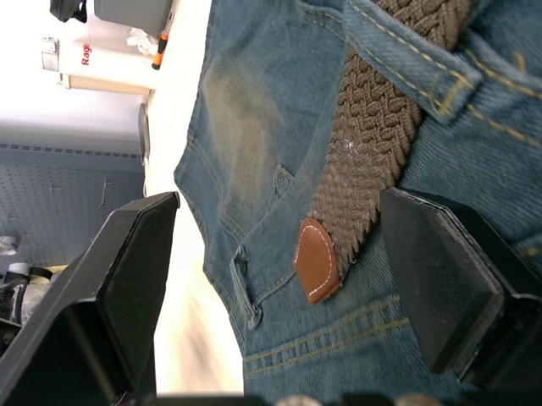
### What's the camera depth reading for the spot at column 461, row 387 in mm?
83

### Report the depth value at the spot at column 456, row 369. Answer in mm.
66

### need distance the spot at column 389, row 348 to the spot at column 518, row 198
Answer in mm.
57

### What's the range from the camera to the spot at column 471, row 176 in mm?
84

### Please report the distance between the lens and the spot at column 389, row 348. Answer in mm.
102

